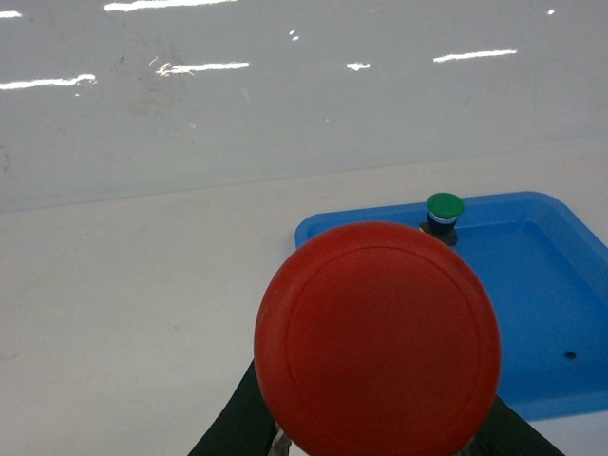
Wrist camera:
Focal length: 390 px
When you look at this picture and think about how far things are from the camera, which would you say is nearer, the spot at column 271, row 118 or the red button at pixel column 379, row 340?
The red button at pixel column 379, row 340 is nearer.
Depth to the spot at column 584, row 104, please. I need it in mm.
Roughly 619 mm.
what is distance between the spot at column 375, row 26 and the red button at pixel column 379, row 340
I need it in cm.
It's about 56.0 cm.
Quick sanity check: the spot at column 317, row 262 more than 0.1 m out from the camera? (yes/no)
No
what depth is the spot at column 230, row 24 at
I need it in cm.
The spot at column 230, row 24 sits about 50.3 cm away.
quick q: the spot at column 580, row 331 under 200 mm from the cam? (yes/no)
No
